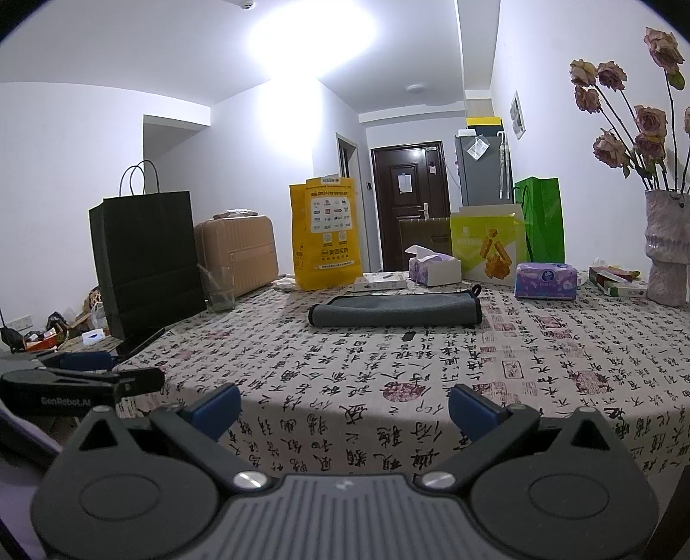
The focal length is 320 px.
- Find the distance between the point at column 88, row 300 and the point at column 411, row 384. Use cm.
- The distance is about 261.9 centimeters.
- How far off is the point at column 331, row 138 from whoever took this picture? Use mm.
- Roughly 3512 millimeters from the viewpoint.
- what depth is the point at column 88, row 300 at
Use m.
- I'd estimate 1.906 meters.
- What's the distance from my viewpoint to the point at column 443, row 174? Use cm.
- Maybe 459.8 centimeters.
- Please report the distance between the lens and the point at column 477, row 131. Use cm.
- Looks like 284.9 centimeters.
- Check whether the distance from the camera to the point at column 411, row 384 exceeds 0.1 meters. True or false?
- True
